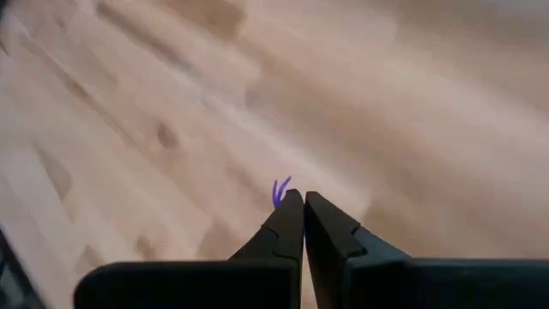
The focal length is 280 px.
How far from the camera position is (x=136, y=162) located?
299mm

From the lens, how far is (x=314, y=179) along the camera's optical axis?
0.221 m

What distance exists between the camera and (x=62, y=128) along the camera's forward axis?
1.176 ft

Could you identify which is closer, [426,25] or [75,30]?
[426,25]

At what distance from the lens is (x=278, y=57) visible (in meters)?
0.249

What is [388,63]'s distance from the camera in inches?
8.31

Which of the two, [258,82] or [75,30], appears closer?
[258,82]

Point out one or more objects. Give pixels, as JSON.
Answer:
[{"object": "tiny purple trinket", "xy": [280, 189]}]

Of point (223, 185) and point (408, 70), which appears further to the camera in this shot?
point (223, 185)

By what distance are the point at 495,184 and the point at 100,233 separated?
0.366m

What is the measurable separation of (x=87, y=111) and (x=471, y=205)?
16.08 inches

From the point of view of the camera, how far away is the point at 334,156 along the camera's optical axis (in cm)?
21.7

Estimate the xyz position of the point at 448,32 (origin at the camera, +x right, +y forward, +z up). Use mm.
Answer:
(121, 198, 88)

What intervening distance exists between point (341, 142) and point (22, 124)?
0.454 metres

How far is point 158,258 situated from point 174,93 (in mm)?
168

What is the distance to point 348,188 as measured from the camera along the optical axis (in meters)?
0.210

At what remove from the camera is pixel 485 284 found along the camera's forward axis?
35mm

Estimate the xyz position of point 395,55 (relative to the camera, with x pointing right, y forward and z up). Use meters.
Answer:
(0.088, 0.210, 0.075)
